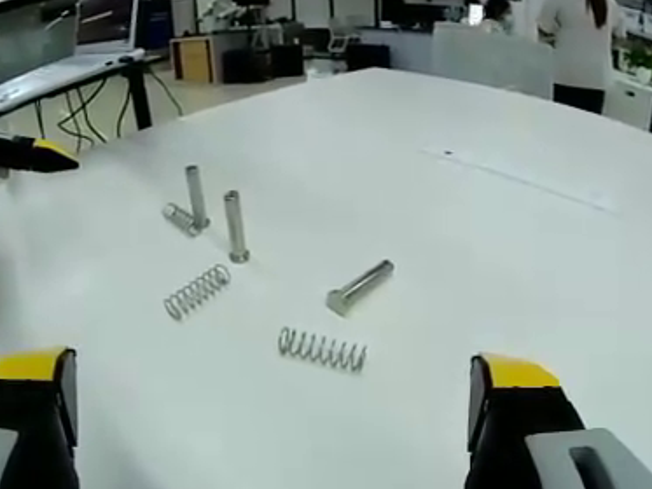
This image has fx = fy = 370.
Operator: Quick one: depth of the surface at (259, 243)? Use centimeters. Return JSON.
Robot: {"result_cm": 31.5}
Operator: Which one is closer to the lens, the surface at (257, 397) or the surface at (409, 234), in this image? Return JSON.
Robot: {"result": "surface at (257, 397)"}
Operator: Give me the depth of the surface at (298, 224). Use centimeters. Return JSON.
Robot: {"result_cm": 34.1}
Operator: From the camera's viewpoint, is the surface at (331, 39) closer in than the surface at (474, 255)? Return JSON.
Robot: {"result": false}
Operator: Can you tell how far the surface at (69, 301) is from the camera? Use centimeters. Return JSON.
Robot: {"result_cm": 24.0}
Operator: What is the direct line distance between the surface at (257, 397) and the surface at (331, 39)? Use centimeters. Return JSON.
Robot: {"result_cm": 598.3}
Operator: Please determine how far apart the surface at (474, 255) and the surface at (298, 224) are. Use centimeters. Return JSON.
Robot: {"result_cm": 16.1}
